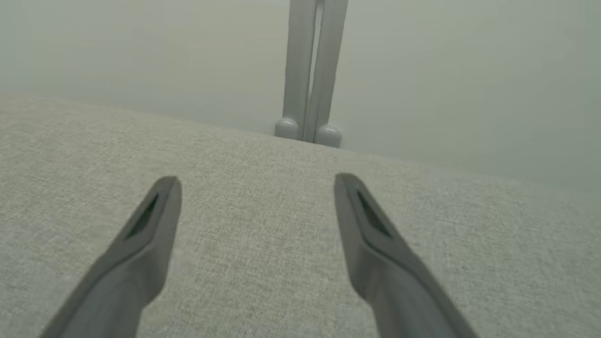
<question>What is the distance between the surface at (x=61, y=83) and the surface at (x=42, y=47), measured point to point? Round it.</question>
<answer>roughly 7 centimetres</answer>
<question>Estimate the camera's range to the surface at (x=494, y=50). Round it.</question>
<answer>roughly 51 centimetres</answer>
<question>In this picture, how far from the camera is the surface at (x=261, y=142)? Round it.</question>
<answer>roughly 33 centimetres</answer>
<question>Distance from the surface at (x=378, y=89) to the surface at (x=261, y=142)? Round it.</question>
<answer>roughly 29 centimetres</answer>
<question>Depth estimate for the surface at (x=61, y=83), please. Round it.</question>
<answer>roughly 69 centimetres</answer>
